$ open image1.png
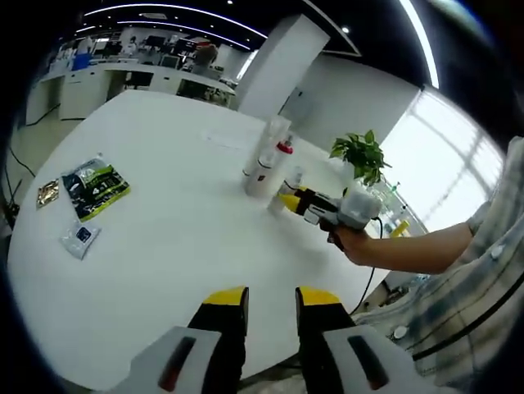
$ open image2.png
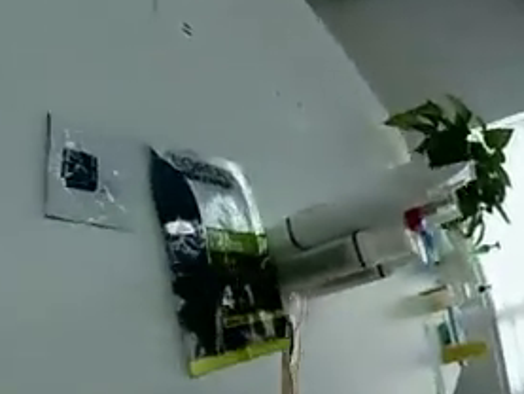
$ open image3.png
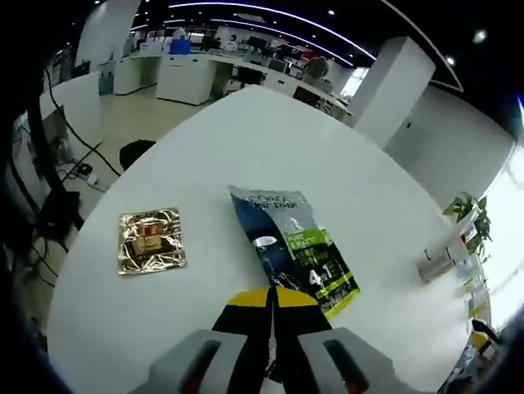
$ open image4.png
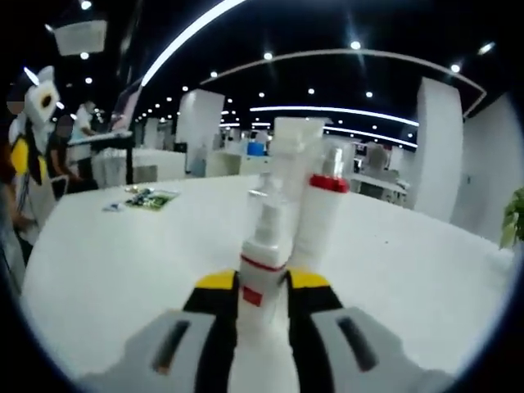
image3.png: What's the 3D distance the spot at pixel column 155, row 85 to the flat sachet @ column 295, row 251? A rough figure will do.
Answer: 390 centimetres.
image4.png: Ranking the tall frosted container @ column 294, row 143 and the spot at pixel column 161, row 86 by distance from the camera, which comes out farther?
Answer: The spot at pixel column 161, row 86.
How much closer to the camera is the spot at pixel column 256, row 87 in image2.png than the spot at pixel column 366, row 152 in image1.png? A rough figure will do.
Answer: 37 centimetres.
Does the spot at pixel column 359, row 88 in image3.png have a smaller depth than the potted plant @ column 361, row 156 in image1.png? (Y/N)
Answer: N.
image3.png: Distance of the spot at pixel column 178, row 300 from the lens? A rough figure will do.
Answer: 11 centimetres.
